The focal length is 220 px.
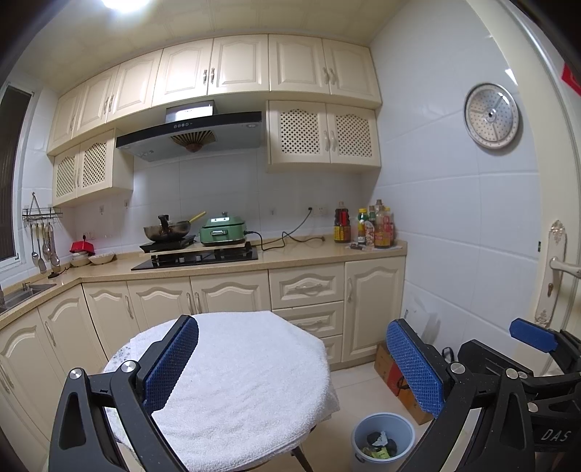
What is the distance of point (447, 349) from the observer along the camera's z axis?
83.6 centimetres

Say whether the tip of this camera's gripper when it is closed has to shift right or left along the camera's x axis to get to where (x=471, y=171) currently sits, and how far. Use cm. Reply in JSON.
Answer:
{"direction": "right", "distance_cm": 72.6}

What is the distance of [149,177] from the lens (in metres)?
1.398

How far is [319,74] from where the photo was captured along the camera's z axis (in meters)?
1.129

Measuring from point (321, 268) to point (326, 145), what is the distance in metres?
0.756

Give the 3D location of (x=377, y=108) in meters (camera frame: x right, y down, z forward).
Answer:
(0.573, -0.955, 1.206)

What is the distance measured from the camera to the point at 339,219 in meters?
1.493

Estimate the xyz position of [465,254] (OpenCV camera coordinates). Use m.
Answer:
(0.745, 0.005, 0.763)

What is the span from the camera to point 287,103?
3.963 feet

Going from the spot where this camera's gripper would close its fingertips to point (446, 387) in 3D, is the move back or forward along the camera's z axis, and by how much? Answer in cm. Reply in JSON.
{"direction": "back", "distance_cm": 6.5}

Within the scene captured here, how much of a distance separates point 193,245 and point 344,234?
37.09 inches

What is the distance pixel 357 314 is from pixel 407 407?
63.3cm

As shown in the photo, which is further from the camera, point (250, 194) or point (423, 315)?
point (250, 194)

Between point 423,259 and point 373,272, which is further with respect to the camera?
point 373,272

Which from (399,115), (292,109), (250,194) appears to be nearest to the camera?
(399,115)

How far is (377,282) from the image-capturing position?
1.275 metres

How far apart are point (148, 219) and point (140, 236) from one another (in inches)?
5.67

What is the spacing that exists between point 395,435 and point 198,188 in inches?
72.12

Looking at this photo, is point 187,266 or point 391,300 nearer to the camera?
point 187,266

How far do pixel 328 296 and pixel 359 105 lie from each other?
1.256 meters

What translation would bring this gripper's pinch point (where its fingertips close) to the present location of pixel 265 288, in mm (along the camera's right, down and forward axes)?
(-128, 147, 1030)

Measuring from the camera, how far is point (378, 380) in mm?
1007

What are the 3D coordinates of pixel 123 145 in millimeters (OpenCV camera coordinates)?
(-963, -625, 949)

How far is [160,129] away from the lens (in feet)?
3.214

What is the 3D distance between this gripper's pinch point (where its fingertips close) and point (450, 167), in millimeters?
1032

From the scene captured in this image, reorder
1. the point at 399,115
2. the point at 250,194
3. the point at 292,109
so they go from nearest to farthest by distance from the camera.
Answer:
the point at 399,115 → the point at 292,109 → the point at 250,194

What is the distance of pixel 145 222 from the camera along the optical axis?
144.5 centimetres
